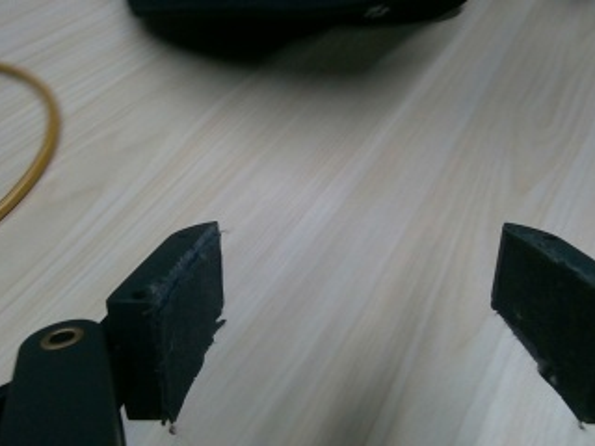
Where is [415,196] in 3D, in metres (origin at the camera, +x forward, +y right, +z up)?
(0.185, 0.055, 0.013)

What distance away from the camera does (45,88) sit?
0.775 ft

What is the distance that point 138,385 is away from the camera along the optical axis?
7.1cm

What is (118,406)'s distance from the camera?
56 mm

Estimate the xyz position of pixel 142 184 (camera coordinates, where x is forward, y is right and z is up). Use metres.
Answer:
(0.195, -0.073, 0.018)

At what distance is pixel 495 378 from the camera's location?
0.137m

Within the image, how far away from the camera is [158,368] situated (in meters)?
0.070

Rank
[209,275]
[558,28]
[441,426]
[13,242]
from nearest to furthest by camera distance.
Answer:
[209,275]
[441,426]
[13,242]
[558,28]

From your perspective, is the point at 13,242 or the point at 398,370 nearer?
the point at 398,370

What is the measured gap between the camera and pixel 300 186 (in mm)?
190

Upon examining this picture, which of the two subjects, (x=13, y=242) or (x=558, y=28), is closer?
(x=13, y=242)

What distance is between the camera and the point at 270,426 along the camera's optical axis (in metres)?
0.132

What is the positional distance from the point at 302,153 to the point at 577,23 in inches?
9.09

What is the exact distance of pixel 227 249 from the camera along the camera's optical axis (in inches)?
6.78

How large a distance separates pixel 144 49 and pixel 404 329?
0.760 ft

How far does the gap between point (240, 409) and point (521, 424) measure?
0.307ft

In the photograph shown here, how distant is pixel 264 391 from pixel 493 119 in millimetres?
181

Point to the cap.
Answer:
(302, 15)
